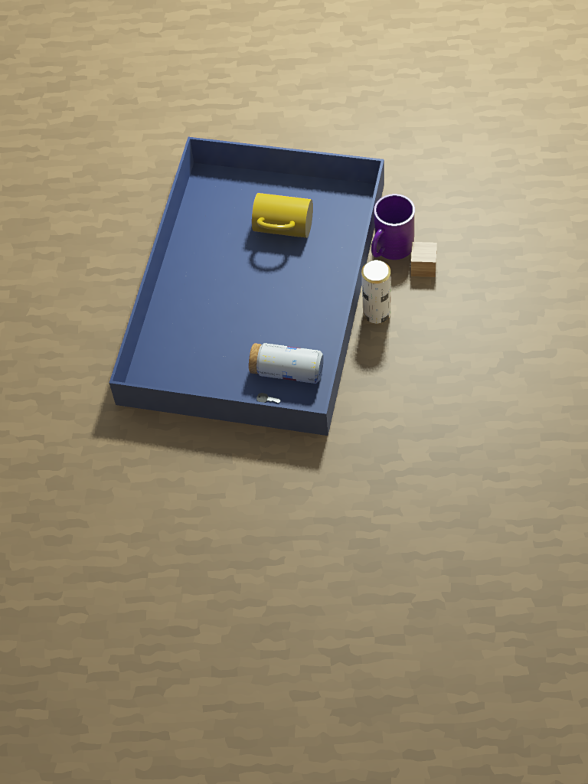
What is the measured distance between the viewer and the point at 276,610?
8.311 feet

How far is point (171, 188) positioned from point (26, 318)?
0.382 m

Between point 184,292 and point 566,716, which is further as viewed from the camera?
point 184,292

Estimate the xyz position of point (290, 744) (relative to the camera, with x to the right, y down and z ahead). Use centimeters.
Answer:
(-0.6, 56.4, 240.5)

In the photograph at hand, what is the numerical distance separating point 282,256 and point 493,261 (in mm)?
410

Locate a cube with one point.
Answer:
(423, 259)

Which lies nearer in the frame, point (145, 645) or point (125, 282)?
point (145, 645)

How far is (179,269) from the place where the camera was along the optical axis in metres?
2.936

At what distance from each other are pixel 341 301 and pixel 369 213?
0.587 ft

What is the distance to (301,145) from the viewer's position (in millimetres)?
3096

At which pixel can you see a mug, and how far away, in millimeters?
(393, 227), 2839 millimeters

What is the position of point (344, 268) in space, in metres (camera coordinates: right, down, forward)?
(0.099, -0.240, 2.913)

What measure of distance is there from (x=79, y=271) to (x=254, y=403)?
517mm

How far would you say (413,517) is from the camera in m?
2.614

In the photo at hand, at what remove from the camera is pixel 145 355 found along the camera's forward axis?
9.282 ft

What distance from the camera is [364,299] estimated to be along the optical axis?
279.2cm

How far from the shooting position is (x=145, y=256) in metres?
2.962

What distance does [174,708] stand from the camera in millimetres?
2450

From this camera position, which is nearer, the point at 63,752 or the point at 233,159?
the point at 63,752
